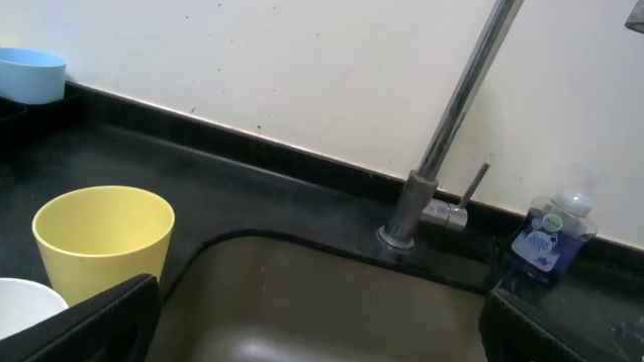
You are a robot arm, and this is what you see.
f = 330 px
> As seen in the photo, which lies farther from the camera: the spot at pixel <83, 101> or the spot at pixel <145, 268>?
The spot at pixel <83, 101>.
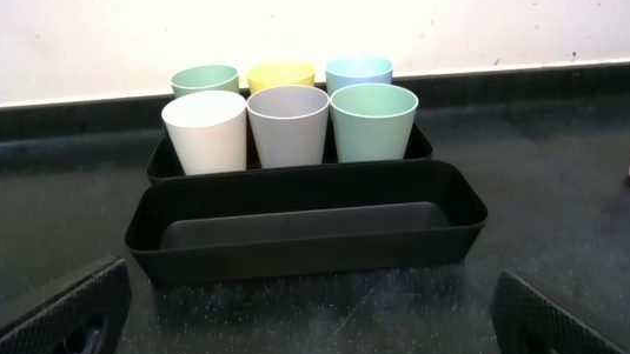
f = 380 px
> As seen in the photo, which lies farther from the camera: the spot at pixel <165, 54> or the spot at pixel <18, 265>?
The spot at pixel <165, 54>.
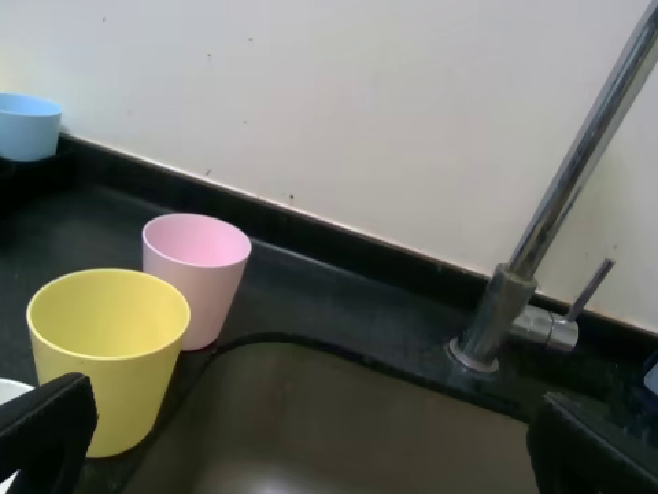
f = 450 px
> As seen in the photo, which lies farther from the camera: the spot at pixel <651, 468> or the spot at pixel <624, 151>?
The spot at pixel <624, 151>.
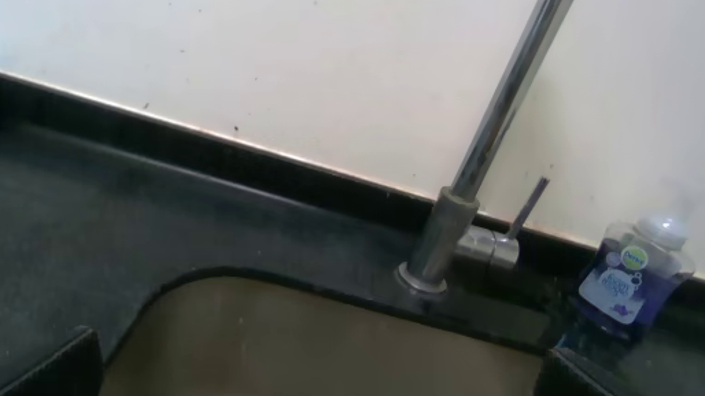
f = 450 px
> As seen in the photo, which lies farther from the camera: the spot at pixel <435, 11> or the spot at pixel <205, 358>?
The spot at pixel <435, 11>.
